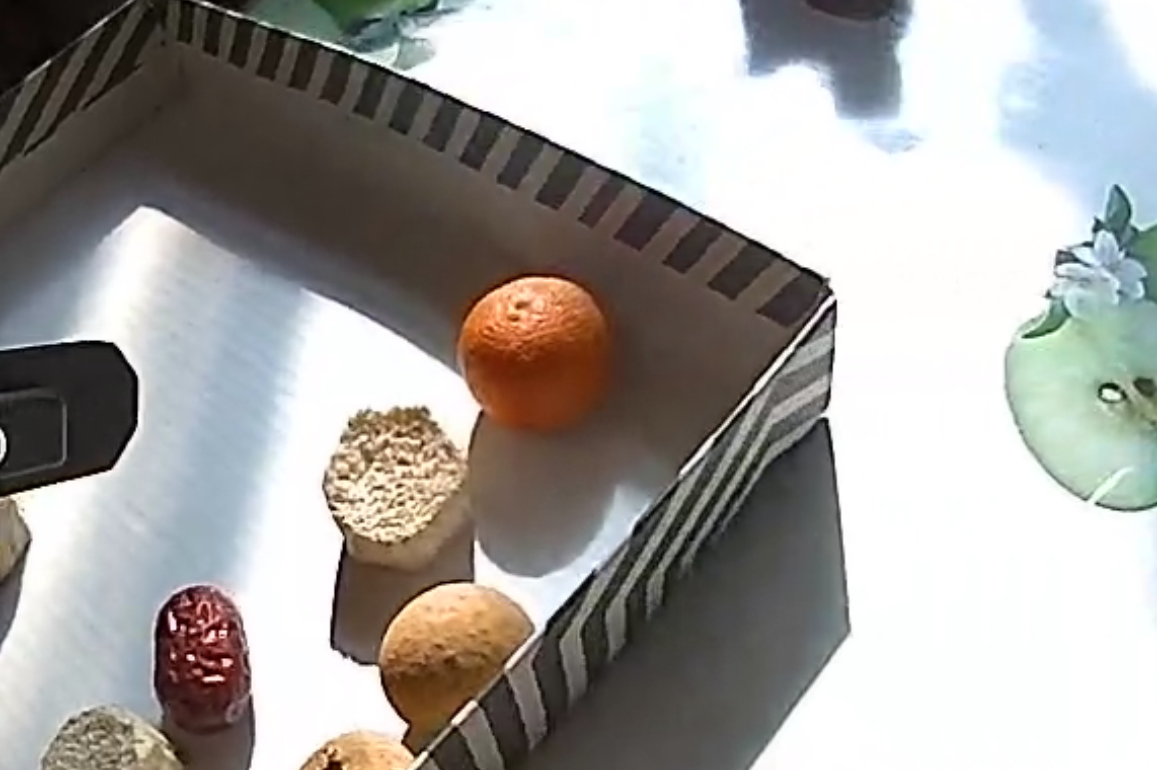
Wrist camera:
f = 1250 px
For the slowest grab of the beige chunk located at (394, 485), should the gripper parked at the right or left edge of the picture be used? right
Would a line sliding down from the top of the photo reach the dull tan round fruit located at (460, 633) before the beige chunk? no
Would cropping away the left half of this picture keep the beige chunk in view? no
